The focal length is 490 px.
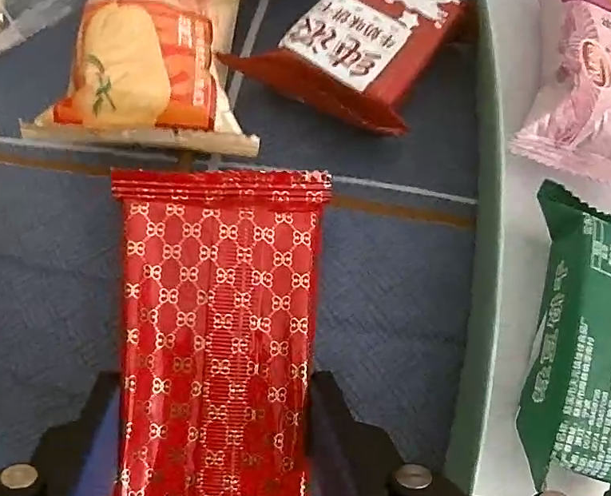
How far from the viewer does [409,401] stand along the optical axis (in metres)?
0.13

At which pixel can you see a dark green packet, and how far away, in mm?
(601,347), 107 mm

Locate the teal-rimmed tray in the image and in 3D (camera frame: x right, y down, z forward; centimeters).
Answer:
[490,171], at (5.2, -2.1, 12.9)

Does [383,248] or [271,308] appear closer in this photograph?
[271,308]

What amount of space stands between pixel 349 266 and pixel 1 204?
0.12 metres

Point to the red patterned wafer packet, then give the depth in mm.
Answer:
(217, 347), 113 mm

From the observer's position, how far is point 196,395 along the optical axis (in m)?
0.11

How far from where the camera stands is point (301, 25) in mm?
140

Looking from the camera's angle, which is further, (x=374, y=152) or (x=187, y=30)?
(x=374, y=152)

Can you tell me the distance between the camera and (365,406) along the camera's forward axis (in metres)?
0.13

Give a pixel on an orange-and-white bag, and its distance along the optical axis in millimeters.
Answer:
(153, 43), 125 millimeters

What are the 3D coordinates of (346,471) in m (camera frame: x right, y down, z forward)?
(0.009, 0.040, 0.082)

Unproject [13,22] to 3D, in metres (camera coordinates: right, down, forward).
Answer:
(-0.107, -0.088, 0.149)

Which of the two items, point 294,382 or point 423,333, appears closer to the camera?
point 294,382

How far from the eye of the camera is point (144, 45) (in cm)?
12.4

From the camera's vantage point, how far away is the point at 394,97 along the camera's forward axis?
13.3 centimetres

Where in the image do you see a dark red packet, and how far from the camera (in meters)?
(361, 43), 0.138 meters

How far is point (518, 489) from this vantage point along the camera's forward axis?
0.12 metres

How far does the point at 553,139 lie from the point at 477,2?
57 mm

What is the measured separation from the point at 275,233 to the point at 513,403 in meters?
0.08

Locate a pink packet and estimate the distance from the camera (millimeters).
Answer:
(601, 83), 122 millimeters

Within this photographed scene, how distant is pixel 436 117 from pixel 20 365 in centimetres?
15.5

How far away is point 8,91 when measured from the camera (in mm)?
158
